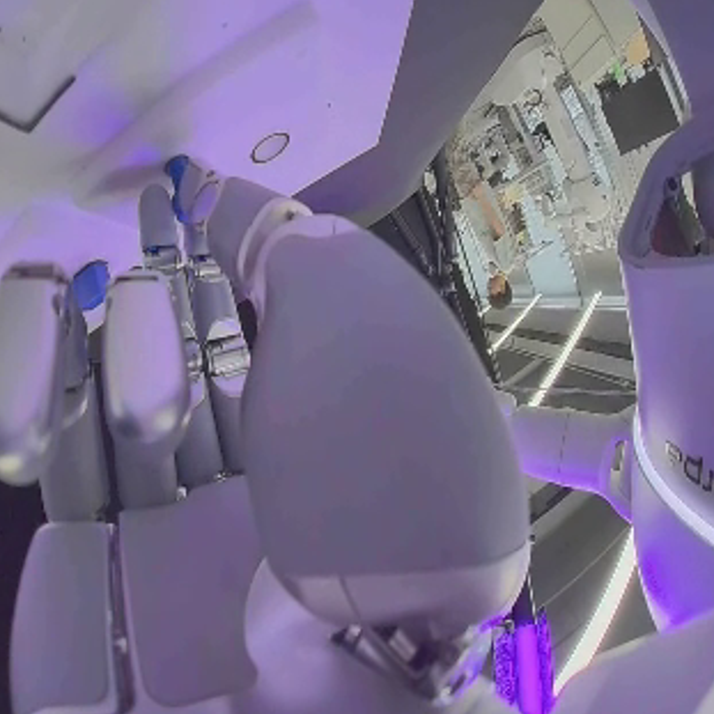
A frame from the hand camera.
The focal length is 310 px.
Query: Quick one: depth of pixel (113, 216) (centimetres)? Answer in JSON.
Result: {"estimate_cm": 10.7}
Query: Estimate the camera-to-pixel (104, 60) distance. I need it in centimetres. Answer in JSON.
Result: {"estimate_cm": 4.6}
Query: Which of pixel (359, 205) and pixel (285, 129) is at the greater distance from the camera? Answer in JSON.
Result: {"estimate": "pixel (359, 205)"}
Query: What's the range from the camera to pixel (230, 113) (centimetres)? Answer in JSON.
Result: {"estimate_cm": 10.0}
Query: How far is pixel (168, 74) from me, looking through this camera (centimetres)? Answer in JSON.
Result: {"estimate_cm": 6.5}
